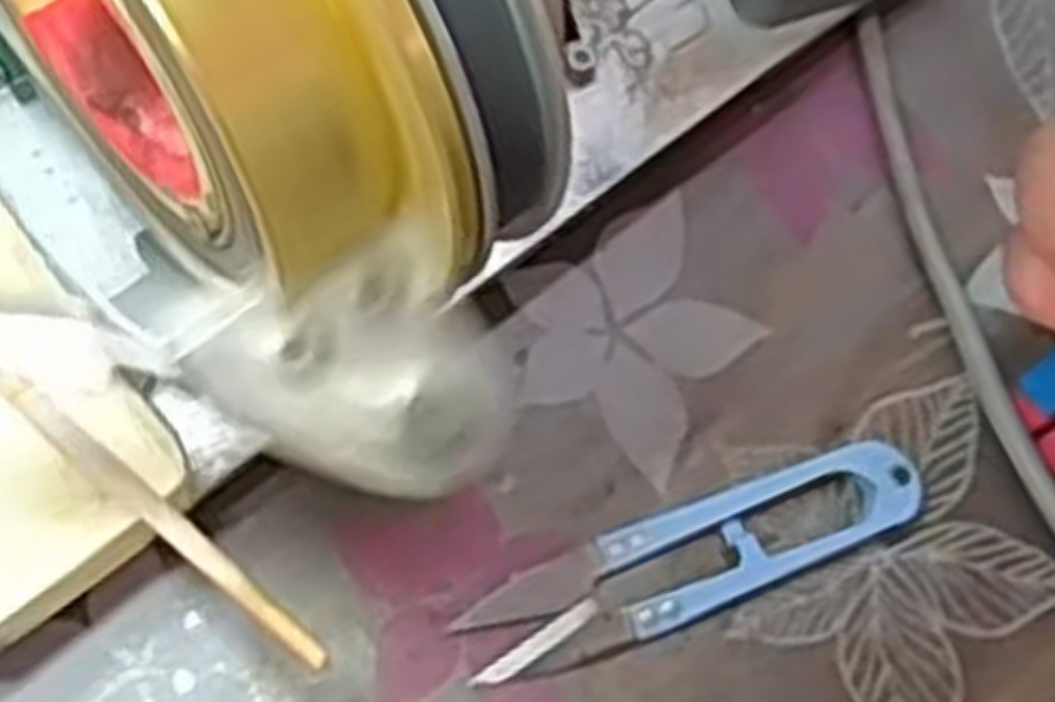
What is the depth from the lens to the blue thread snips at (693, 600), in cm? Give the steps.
Edges: (453, 631), (912, 463)
True size across the line of sight ≈ 10.4 cm
Apparent size = sqrt((912 - 453)^2 + (631 - 463)^2) = 489 px
Focal length ≈ 1610 px
Distance = focal length * true size / apparent size = 1610 * 10.4 / 489 = 34.2 cm
